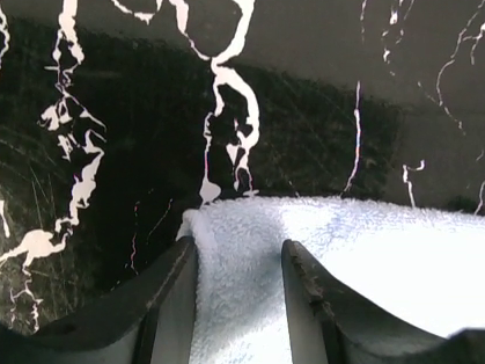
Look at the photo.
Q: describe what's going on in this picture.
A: a close-up from a gripper's camera shows its two dark fingers at the bottom of the frame, right by a fluffy white cloth. the cloth lies on a black surface with branching white veins, like marble. the right side of the cloth looks very bright and washed out.
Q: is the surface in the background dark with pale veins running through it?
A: yes, it's a dark surface with pale, marble-like veins.
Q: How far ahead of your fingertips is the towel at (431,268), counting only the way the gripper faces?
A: roughly 0.012 m
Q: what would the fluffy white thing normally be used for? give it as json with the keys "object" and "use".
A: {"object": "towel", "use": "drying or wiping things"}
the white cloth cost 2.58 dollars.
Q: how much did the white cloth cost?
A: 2.58 dollars
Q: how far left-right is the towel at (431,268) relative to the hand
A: right: 0.076 m
